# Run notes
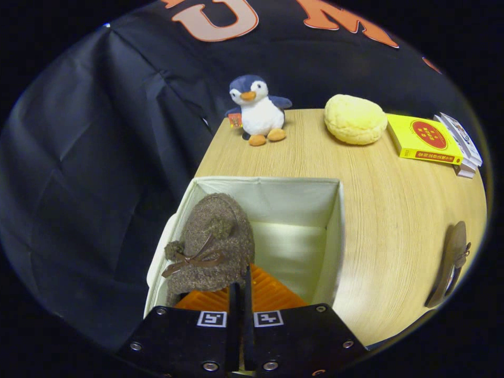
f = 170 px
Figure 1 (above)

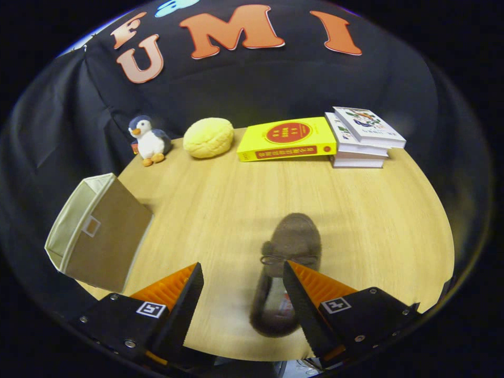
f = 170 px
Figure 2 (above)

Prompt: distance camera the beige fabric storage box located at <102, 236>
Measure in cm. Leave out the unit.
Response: 23.6

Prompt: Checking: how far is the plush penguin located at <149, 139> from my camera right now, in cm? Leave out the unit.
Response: 56.1

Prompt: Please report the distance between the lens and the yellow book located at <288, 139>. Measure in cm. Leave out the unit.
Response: 44.2

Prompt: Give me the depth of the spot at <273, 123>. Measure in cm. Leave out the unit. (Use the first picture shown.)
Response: 44.7

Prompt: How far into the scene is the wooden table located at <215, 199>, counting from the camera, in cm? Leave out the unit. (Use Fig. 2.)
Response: 41.1

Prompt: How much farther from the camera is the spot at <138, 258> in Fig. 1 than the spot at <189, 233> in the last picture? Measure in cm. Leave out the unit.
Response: 21.3

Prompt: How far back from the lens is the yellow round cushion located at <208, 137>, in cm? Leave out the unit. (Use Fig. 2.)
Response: 48.2

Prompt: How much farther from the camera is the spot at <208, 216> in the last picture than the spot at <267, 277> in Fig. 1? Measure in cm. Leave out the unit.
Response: 26.8

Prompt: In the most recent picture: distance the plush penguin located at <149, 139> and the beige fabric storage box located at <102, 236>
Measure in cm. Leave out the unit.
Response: 47.6

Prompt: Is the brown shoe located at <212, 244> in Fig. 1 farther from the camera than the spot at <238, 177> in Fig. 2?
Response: no

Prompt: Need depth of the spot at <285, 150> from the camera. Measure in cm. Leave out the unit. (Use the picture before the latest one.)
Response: 45.5

